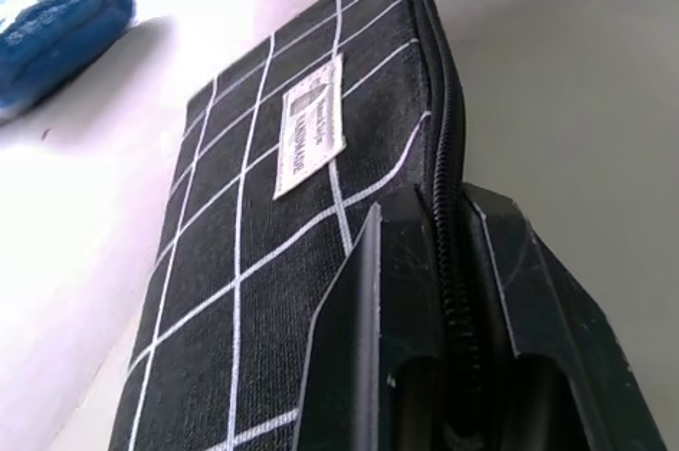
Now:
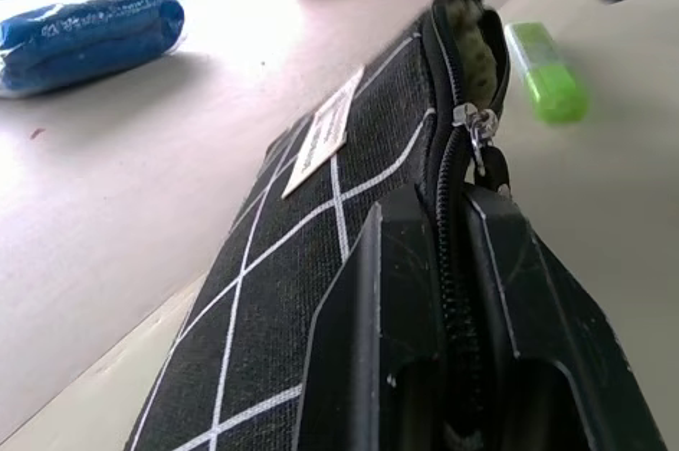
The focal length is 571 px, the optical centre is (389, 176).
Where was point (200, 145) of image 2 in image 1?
[188, 75]
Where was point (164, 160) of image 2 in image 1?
[162, 98]
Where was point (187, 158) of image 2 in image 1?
[181, 88]
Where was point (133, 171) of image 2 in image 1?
[138, 118]
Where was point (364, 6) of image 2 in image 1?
out of view
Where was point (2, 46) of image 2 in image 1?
out of view
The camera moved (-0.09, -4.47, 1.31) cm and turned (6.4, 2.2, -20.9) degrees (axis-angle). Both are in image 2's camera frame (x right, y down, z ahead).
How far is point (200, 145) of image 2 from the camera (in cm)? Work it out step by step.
In image 1: (188, 75)
Lens distortion: small
With the camera's turn undone = (188, 75) rotated by (-6.4, -2.2, 20.9) degrees = (206, 69)
Disparity in y = 69 - 145 = -76 px
Pixels from centre = 69 - 176 = -107 px
Depth = (focal length * move down - pixels from centre * move ahead) / disparity = (571 * (-4.47) - (-107) * 1.31) / (-76) = (-2552.37 - (-140.17)) / (-76) = -2412.2 / (-76) = 31.7 cm
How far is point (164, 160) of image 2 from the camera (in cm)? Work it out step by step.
In image 1: (162, 98)
Lens distortion: small
With the camera's turn undone = (162, 98) rotated by (-6.4, -2.2, 20.9) degrees = (172, 81)
Disparity in y = 81 - 160 = -79 px
Pixels from centre = 81 - 176 = -95 px
Depth = (focal length * move down - pixels from centre * move ahead) / disparity = (571 * (-4.47) - (-95) * 1.31) / (-79) = (-2552.37 - (-124.45)) / (-79) = -2427.92 / (-79) = 30.7 cm
